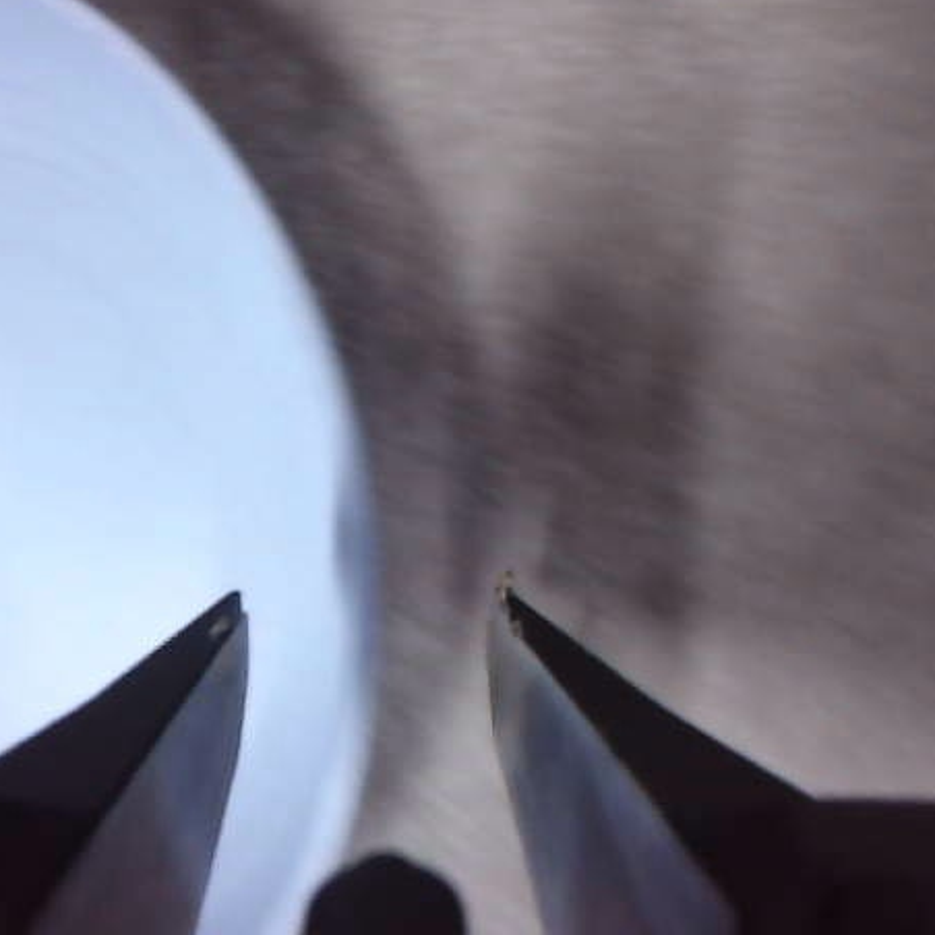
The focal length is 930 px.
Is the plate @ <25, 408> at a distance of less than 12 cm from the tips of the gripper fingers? Yep
